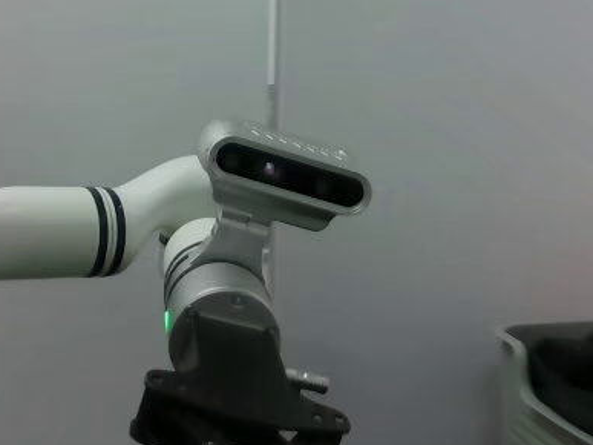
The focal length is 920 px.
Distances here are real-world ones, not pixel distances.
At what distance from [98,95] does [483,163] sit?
0.358 meters

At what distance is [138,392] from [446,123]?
369 mm

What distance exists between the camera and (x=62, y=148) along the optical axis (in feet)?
2.558

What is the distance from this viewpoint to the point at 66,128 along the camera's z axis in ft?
2.554

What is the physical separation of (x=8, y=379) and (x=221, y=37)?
34.4cm

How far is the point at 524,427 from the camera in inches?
27.56

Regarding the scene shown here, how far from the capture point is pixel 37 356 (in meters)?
0.803

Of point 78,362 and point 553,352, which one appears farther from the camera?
point 78,362

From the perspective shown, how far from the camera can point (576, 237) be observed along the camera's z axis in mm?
904

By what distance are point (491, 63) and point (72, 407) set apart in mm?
487

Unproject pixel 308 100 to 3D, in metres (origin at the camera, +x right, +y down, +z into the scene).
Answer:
(0.011, -0.109, 0.821)

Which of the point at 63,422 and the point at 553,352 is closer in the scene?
the point at 553,352

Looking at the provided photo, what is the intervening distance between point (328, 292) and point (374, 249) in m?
0.058

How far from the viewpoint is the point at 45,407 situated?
31.93 inches

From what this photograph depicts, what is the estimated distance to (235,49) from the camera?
2.624 ft

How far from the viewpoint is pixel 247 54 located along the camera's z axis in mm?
803

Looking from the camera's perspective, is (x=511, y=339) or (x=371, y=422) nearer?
(x=511, y=339)

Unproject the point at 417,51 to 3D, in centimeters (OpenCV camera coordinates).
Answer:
(11.0, -15.6, 83.9)

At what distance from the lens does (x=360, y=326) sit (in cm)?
86.4

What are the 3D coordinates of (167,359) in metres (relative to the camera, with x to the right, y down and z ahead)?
(-0.114, 0.122, 0.833)

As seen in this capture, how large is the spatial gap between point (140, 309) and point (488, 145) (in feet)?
1.159
